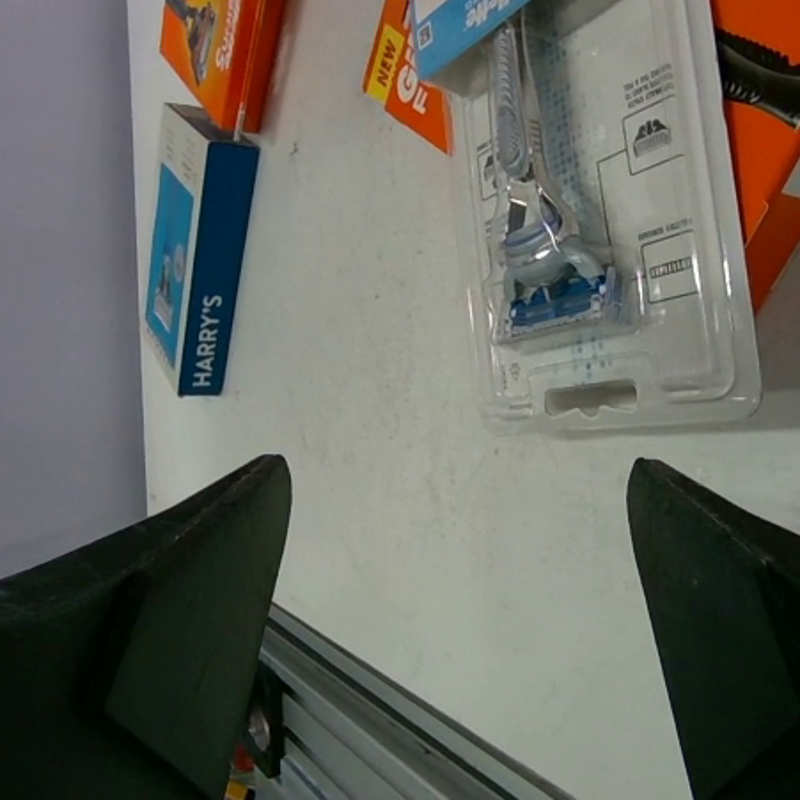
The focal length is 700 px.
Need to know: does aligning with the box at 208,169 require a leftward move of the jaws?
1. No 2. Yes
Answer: 2. Yes
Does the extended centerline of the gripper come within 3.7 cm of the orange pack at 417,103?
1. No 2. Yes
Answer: 2. Yes
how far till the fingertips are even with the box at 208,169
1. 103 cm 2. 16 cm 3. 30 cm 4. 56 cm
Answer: 3. 30 cm
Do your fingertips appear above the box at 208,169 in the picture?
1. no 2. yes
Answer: 1. no
